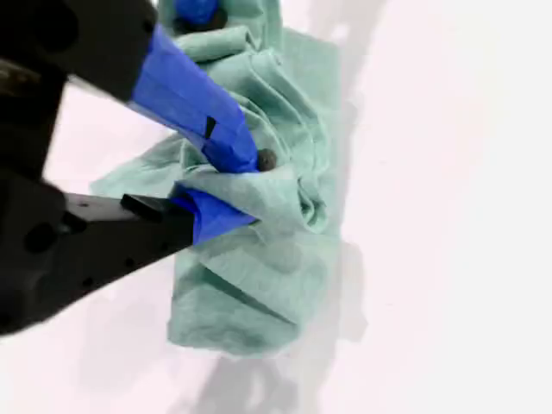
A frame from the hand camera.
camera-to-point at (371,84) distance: 7.3 inches.
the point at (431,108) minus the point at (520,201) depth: 0.9 inches.
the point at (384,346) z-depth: 6.1 inches.
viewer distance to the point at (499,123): 6.1 inches.
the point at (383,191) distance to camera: 6.7 inches.
